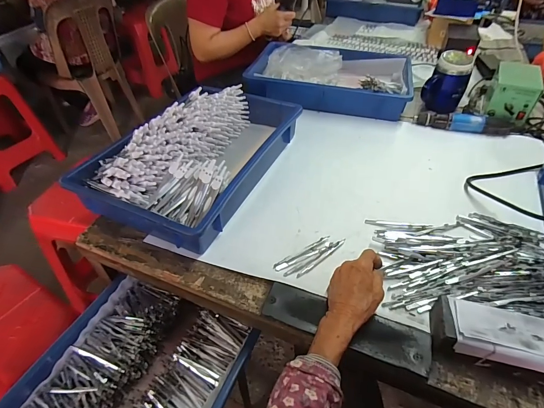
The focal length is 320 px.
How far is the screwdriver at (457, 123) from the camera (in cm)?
76.6
